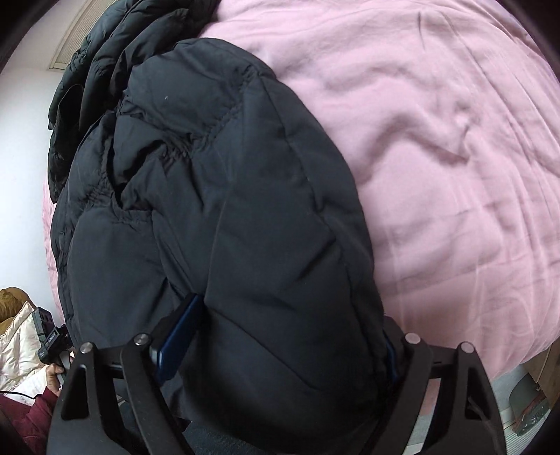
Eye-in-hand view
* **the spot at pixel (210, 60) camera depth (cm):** 9.6
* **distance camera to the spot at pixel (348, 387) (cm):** 7.0
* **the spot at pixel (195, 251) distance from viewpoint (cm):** 10.4
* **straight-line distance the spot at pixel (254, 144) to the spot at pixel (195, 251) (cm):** 5.9
